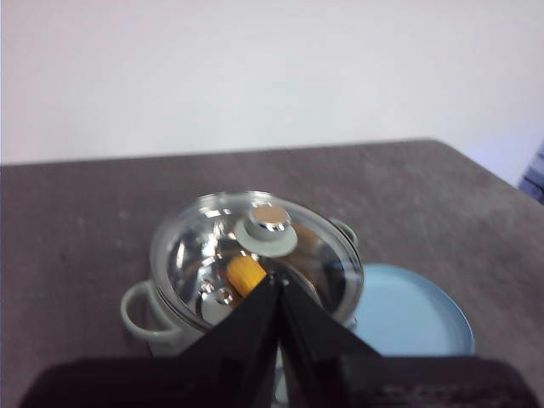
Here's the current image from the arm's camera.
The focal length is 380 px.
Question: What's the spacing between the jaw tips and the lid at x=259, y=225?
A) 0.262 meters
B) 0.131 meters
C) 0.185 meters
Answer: A

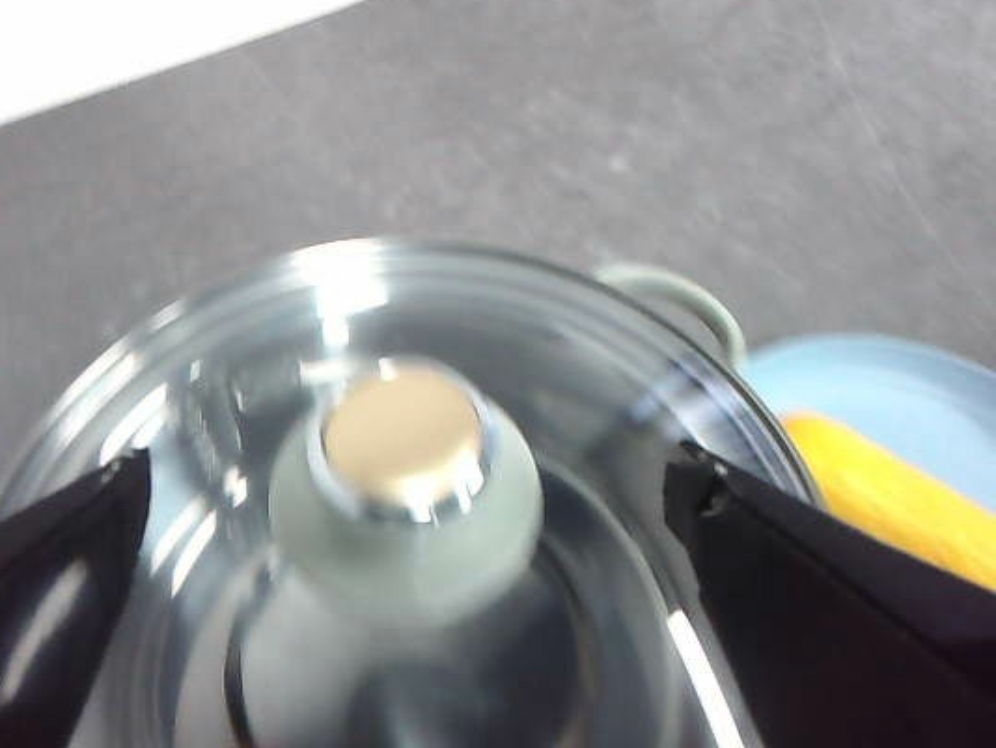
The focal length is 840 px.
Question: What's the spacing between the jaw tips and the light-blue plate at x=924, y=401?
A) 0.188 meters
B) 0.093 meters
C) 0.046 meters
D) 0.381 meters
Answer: D

